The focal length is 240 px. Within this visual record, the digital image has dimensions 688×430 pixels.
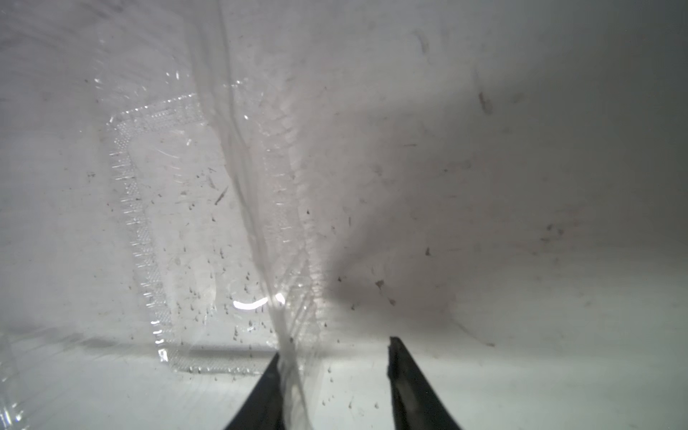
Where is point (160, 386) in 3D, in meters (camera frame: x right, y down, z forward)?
(-0.112, 0.100, 0.149)

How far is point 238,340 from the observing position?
131 mm

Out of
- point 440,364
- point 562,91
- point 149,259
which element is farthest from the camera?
point 149,259

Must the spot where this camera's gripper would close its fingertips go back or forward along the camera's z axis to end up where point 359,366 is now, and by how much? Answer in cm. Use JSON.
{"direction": "forward", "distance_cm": 2.5}

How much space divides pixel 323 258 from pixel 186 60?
10.6 centimetres

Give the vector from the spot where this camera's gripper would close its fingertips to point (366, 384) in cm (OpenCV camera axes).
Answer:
(1.2, 2.9, 2.5)

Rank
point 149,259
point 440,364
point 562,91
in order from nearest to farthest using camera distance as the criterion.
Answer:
point 562,91 < point 440,364 < point 149,259

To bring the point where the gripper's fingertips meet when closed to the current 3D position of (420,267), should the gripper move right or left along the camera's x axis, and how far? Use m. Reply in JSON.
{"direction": "right", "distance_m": 0.034}

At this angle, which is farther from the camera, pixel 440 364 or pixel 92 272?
pixel 92 272

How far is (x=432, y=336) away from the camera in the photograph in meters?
0.110

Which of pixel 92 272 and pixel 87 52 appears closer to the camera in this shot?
pixel 87 52

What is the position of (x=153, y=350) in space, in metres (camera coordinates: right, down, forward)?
(-0.113, 0.077, 0.145)

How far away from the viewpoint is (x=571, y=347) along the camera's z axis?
0.098m

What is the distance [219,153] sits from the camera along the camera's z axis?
11.5cm

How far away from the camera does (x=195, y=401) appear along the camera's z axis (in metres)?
0.145

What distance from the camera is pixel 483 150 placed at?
3.66 inches

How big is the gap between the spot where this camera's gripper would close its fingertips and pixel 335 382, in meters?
0.042

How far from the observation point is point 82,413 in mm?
169

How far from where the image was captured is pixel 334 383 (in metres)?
0.124

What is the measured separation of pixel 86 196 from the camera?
135 mm

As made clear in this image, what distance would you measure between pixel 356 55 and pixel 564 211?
3.85 inches

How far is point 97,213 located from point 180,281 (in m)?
0.061

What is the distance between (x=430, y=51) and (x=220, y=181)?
0.105m

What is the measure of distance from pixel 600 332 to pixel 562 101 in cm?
8.5

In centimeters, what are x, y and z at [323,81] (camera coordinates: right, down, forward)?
(-0.7, -5.1, 10.0)

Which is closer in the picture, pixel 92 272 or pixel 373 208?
pixel 373 208

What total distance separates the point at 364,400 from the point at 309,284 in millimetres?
63
